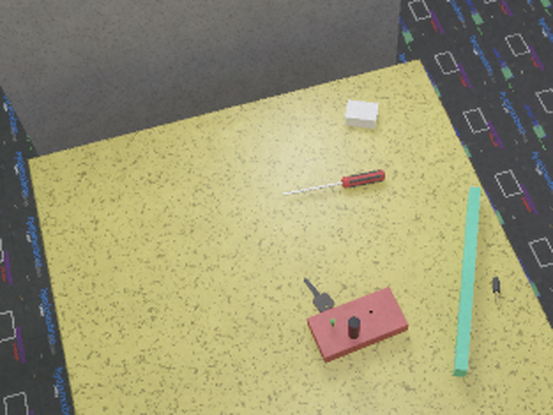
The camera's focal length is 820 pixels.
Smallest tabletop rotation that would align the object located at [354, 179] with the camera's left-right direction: 11 degrees
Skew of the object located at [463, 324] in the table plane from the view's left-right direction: 80 degrees
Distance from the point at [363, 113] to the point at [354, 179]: 11 centimeters
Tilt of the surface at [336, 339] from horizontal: 1 degree
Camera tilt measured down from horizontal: 57 degrees
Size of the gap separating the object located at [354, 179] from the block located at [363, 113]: 8 centimeters
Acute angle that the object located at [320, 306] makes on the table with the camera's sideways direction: 57 degrees
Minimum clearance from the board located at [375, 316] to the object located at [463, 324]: 6 centimeters
